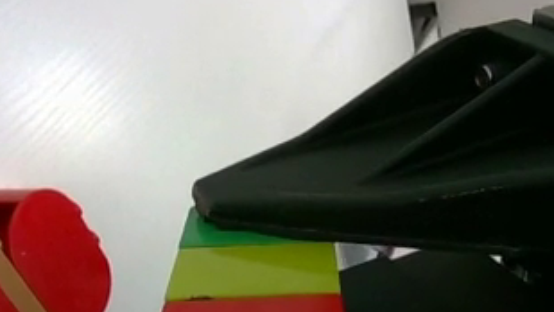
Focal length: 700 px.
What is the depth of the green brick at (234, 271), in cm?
12.9
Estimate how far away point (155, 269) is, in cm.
37.6
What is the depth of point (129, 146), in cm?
35.5
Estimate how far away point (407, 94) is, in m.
0.164
